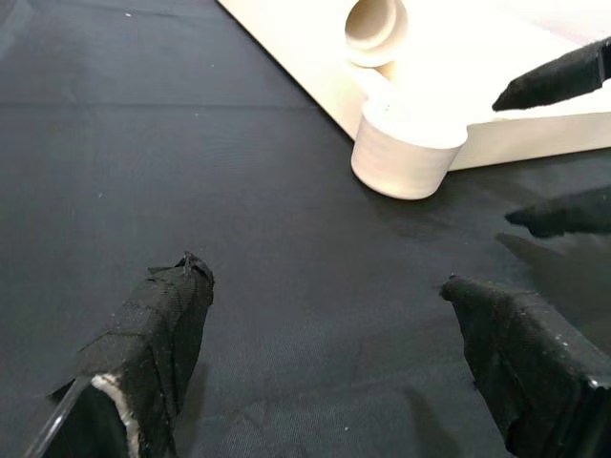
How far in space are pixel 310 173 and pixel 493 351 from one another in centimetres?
16.8

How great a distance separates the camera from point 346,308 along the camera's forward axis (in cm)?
16.7

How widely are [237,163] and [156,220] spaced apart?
0.211ft

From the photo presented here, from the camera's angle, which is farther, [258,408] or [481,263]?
[481,263]

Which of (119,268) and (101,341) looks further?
(119,268)

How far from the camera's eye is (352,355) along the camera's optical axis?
0.493ft

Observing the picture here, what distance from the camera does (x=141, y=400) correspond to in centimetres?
6.3

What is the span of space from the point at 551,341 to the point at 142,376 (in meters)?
0.07

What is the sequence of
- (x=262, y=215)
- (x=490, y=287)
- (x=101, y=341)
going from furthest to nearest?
1. (x=262, y=215)
2. (x=490, y=287)
3. (x=101, y=341)

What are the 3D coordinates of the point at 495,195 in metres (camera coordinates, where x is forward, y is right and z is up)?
(0.254, 0.122, 0.021)

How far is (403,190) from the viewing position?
0.733ft

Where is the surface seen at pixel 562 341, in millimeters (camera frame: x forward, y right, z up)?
(65, 43, -19)

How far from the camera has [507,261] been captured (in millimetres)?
210

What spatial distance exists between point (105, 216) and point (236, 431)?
0.12m

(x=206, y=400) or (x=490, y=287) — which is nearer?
(x=490, y=287)

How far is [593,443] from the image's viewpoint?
60mm

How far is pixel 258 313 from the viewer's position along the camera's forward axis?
157 mm

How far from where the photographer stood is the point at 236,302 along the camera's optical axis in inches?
6.22

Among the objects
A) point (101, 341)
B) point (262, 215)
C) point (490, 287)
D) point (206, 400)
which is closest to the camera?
point (101, 341)

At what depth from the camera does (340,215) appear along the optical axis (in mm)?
211

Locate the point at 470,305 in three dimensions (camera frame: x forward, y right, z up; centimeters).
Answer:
(9.2, 3.8, -1.9)

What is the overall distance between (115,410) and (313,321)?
10.6 cm
